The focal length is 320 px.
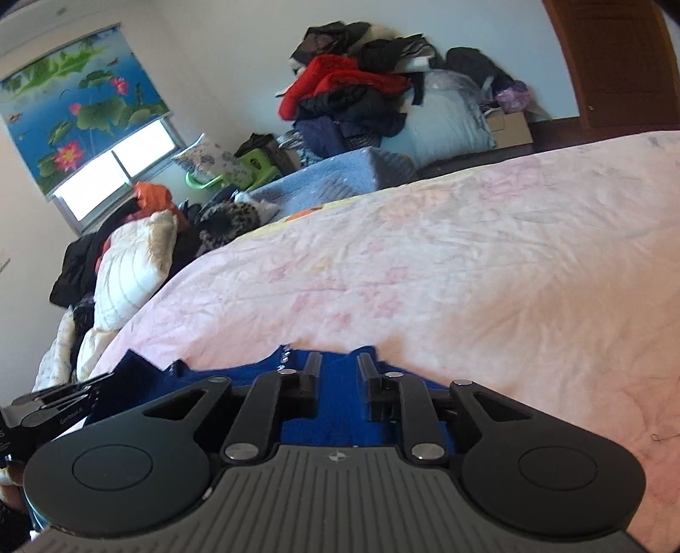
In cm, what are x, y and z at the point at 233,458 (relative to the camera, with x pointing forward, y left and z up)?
(5.4, 2.0, -3.5)

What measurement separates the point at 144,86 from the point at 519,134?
267.1 centimetres

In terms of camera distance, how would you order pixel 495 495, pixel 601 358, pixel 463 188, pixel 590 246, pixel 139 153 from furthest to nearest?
pixel 139 153 > pixel 463 188 > pixel 590 246 > pixel 601 358 > pixel 495 495

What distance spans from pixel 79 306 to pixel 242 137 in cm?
224.6

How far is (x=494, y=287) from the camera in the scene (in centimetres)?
22.0

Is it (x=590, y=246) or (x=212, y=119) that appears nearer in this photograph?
(x=590, y=246)

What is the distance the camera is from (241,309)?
1.280 ft

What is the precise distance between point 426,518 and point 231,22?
282.7 centimetres

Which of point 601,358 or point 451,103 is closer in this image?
point 601,358

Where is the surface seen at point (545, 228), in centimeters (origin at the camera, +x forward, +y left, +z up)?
(23.1, -18.4, 4.9)

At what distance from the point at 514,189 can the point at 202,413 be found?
13.58 inches

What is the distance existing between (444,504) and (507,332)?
174 mm

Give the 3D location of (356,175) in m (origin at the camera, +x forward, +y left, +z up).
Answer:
(0.671, -0.046, 0.239)

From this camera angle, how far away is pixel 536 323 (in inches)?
6.98

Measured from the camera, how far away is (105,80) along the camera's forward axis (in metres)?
1.543

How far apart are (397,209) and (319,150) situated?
3.884 ft

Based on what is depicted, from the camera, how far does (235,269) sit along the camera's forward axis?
0.508 m

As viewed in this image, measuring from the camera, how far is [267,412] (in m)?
0.072

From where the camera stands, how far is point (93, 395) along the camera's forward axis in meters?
0.238

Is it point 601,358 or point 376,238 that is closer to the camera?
point 601,358

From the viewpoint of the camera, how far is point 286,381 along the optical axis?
3.72 inches

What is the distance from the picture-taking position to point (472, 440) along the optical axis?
0.209ft

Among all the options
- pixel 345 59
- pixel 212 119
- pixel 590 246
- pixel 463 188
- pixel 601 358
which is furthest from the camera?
pixel 212 119
